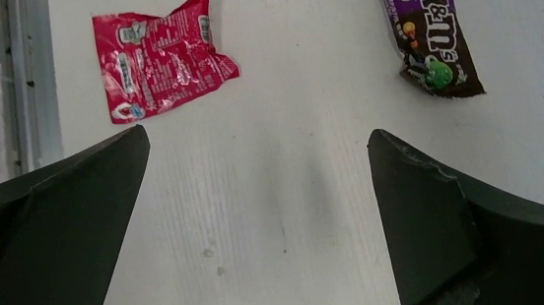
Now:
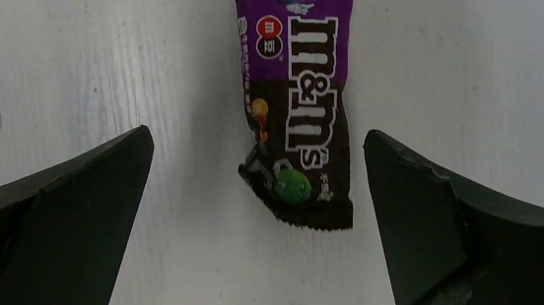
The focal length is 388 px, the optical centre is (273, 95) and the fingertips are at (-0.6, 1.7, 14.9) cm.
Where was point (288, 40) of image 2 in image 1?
out of view
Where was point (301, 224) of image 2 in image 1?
[450, 96]
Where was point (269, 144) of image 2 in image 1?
[419, 47]
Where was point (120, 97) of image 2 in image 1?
[313, 47]
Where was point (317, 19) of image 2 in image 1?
out of view
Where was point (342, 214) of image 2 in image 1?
[476, 88]
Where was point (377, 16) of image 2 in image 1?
out of view
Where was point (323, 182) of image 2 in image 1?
[459, 68]
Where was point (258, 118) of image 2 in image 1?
[409, 33]
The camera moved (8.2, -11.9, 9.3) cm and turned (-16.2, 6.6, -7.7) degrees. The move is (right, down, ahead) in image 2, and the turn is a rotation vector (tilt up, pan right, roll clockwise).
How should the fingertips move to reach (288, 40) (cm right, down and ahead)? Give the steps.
In image 1: out of view, so can't triangulate
Depth ≈ 17.2 cm
Right of the camera = (x - centre x) × depth / focal length = (288 - 273) × 17.2 / 388 = 0.7 cm
Down from the camera = (y - centre y) × depth / focal length = (40 - 95) × 17.2 / 388 = -2.4 cm
From the fingertips = (right, down, depth) - fingertips = (0.7, -2.4, 17.2) - (-0.6, 1.7, 14.9) = (1.3, -4.1, 2.3) cm
Between the fingers? no
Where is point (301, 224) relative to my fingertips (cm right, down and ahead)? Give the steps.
In image 1: (450, 96)
Lens distortion: small
Without the rotation = (450, 96) rotated by (16.2, -6.6, 7.7) degrees = (409, 7)
Parallax in y = 7 - 224 = -217 px
Pixels from centre = 7 - 95 = -88 px
Depth = (focal length × move down - pixels from centre × move ahead) / parallax = (388 × (-11.9) - (-88) × 9.3) / (-217) = (-4617.2 - (-818.4)) / (-217) = -3798.8 / (-217) = 17.5 cm
Right of the camera = (x - centre x) × depth / focal length = (301 - 273) × 17.5 / 388 = 1.3 cm
Down from the camera = (y - centre y) × depth / focal length = (224 - 95) × 17.5 / 388 = 5.8 cm
From the fingertips = (right, down, depth) - fingertips = (1.3, 5.8, 17.5) - (-0.6, 1.7, 14.9) = (1.9, 4.1, 2.6) cm
Between the fingers? no
